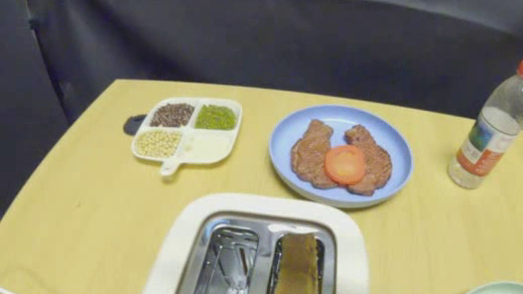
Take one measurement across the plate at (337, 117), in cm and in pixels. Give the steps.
Actual size ≈ 20.3 cm
Edge pixels: (270, 156), (411, 156)
Size in pixels = 411 − 270 = 141 px
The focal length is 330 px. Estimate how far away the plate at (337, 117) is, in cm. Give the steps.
Distance from the camera = focal length × actual size / size in pixels = 330 × 20.3 / 141 = 47.5 cm
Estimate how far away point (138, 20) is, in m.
0.53
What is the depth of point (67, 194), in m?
0.35
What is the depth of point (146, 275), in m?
0.29
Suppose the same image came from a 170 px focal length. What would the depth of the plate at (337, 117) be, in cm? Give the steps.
Distance from the camera = focal length × actual size / size in pixels = 170 × 20.3 / 141 = 24.5 cm
